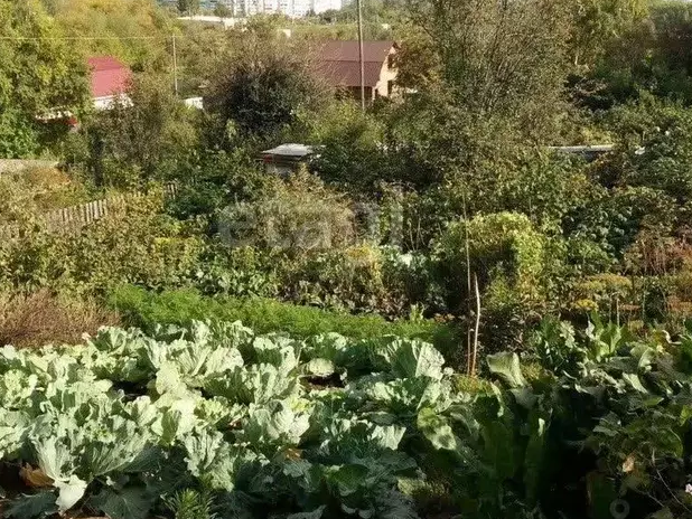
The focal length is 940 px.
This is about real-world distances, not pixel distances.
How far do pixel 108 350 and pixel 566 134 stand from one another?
36.7 feet

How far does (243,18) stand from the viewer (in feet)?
86.0

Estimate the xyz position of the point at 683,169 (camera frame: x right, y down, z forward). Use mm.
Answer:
(4503, -1208, 12736)

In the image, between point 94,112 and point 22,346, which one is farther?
point 94,112

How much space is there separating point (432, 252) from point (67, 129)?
21.7m

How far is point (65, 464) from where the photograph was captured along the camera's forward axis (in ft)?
17.1

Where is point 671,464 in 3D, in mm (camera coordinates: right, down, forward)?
(1286, 812, 3818)

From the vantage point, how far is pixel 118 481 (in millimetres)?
5322

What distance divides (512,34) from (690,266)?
6554 mm

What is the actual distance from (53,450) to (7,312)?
394 cm

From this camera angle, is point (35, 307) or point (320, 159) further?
point (320, 159)

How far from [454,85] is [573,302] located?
6.57m

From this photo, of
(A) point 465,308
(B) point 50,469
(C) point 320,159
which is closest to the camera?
(B) point 50,469

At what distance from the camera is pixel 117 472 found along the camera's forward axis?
17.6ft

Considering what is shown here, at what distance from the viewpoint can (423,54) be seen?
57.4 feet

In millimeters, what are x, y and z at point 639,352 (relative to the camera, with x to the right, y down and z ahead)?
(1369, 434, 4473)

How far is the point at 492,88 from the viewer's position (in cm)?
1545

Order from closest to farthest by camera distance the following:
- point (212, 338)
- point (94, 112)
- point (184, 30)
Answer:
point (212, 338), point (94, 112), point (184, 30)

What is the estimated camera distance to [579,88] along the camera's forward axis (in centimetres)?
1708

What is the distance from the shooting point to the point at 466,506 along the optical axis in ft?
15.5

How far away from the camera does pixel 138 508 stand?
17.0ft

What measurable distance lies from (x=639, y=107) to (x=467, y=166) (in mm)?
9219

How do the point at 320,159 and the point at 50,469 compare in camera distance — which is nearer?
the point at 50,469
